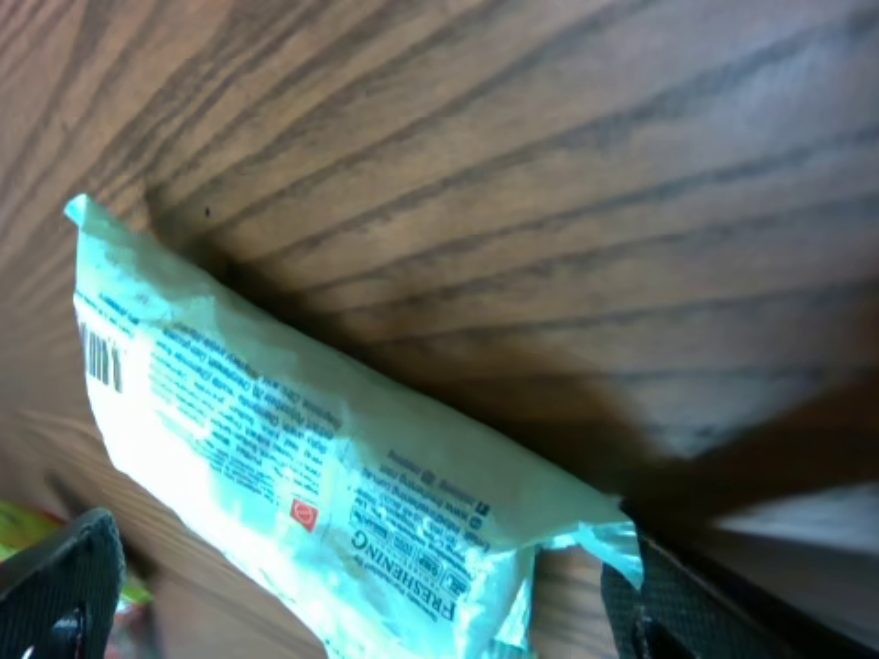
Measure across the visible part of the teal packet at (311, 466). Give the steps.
True span ~ 4.8 cm
Edge pixels: (249, 576), (368, 368)
Apparent span = sqrt((368 - 249)**2 + (576 - 368)**2) = 240 px
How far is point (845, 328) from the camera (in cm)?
6.7
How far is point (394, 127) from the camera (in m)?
0.094
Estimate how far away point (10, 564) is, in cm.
7.4
